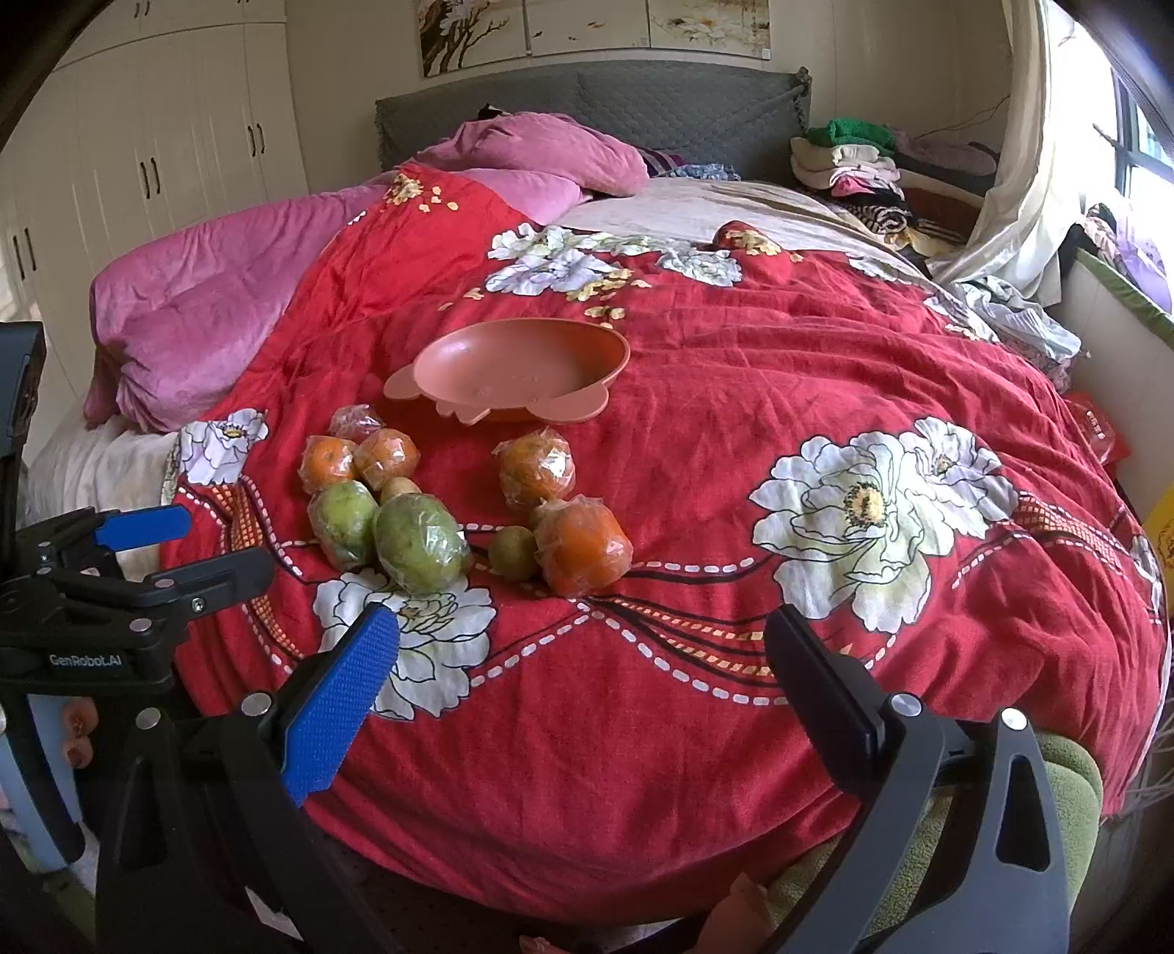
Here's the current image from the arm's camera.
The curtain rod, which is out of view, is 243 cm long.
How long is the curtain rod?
The curtain rod is 243 cm long.
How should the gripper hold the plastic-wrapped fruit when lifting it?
Gently, around its sides
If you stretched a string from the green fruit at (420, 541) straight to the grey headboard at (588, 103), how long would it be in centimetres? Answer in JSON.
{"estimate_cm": 221.3}
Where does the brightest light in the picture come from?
The brightest light comes from the window on the right.
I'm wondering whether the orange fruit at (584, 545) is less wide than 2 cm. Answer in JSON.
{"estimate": false}
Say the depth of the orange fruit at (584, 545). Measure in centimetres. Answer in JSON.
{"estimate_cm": 18.5}
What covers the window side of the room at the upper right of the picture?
A pale curtain
